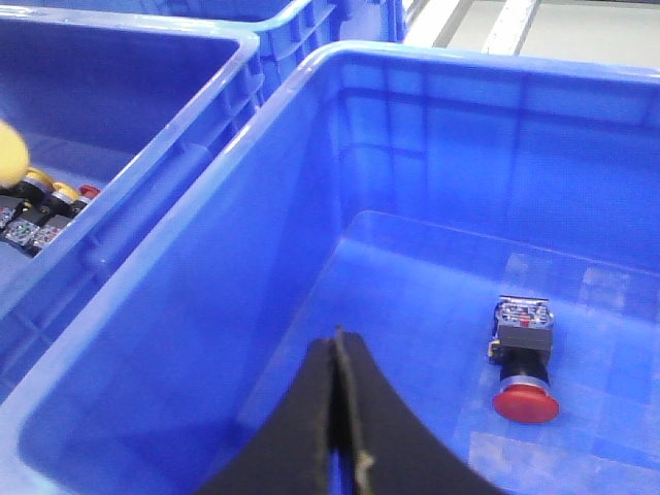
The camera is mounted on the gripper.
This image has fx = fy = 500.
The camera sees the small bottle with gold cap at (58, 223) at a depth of 47.5 cm.
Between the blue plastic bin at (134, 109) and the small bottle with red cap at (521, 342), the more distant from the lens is the blue plastic bin.
